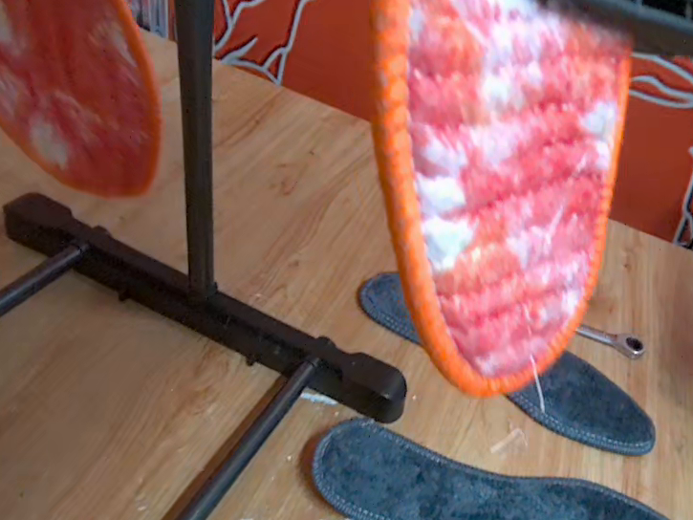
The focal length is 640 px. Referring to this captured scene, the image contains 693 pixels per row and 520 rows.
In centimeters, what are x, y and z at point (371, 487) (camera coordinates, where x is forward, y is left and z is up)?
(39.6, -1.8, -13.2)

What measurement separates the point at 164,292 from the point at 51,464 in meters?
0.130

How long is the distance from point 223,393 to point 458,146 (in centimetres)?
35.6

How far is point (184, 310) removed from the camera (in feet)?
1.598

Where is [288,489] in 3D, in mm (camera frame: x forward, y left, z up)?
(403, 31, -132)

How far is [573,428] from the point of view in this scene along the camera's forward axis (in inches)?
17.82

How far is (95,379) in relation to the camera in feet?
1.479

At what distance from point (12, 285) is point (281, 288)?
0.174m

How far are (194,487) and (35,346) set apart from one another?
0.145 m

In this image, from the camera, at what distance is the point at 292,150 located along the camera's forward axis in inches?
27.43

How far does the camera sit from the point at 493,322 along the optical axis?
145mm

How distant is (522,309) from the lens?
149mm

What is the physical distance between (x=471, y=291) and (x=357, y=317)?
1.268 feet

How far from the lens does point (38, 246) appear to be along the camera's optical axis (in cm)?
52.5

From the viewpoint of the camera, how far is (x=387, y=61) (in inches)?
4.67

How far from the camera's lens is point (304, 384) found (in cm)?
44.4

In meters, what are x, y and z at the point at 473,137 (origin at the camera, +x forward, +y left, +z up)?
(0.129, -0.027, 0.023)
